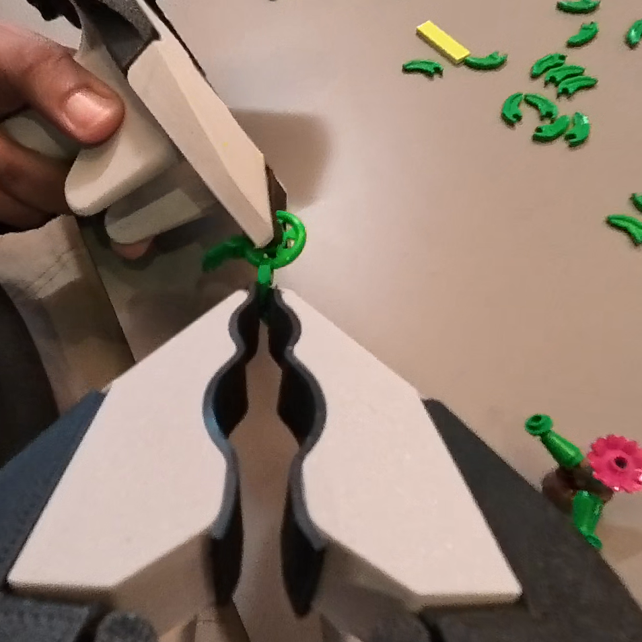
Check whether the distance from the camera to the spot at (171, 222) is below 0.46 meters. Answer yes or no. yes
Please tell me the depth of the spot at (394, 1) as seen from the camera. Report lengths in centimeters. 30.4 centimeters.
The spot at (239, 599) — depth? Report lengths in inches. Around 6.6 inches.
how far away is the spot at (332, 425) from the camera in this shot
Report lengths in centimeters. Approximately 8.8 centimeters.
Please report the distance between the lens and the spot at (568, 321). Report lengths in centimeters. 21.1 centimeters.
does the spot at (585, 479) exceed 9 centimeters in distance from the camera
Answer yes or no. yes
